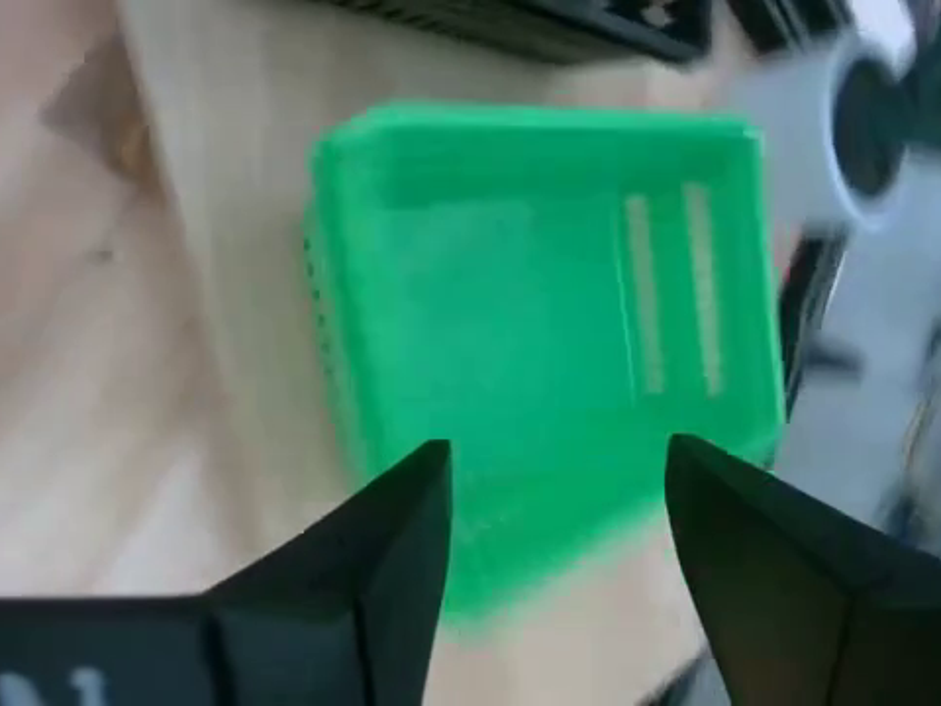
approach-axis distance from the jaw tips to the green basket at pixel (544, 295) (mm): 145
